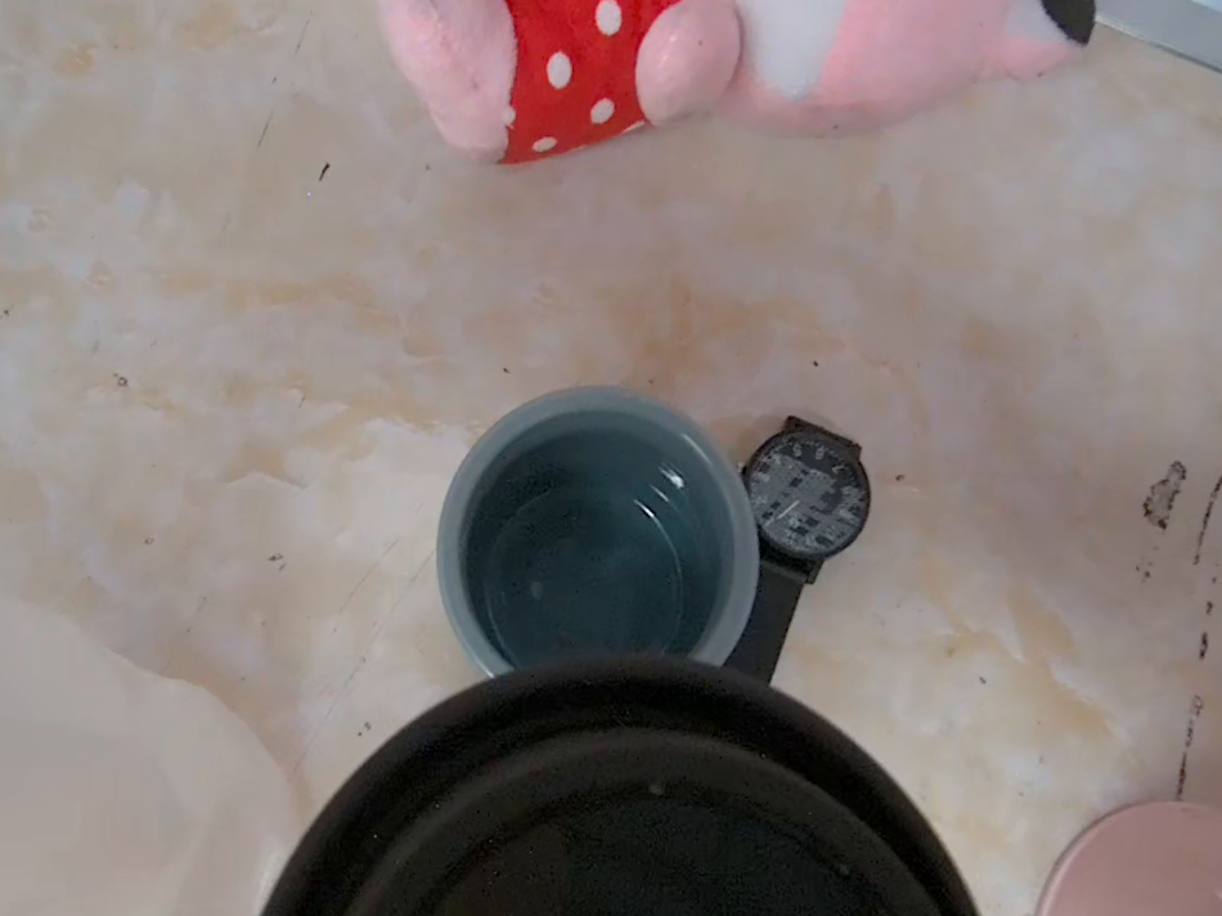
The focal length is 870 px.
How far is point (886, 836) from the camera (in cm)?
9.8
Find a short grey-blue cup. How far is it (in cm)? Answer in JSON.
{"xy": [600, 534], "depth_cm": 26.5}
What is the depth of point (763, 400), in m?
0.287
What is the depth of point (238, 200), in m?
0.297
